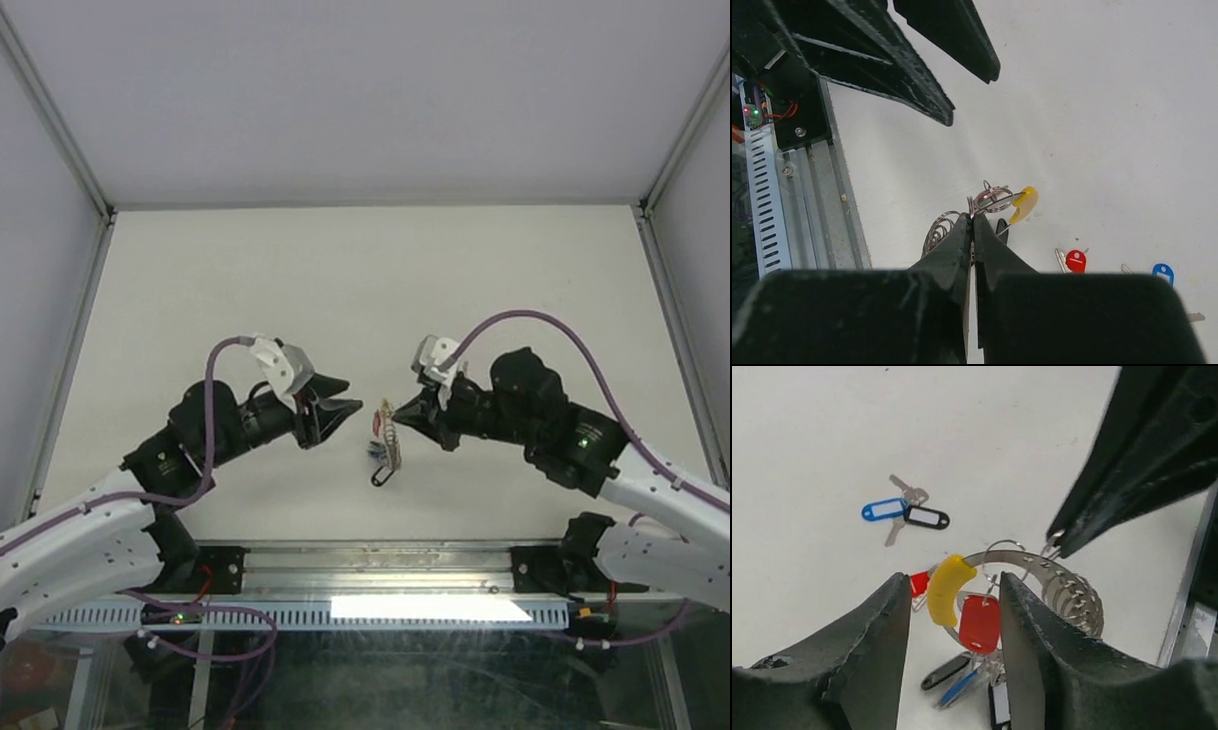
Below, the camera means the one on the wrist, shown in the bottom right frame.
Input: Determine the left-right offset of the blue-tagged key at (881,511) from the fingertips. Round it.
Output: About 3 in left.
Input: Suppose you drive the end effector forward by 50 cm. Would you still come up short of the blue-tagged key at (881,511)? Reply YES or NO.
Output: NO
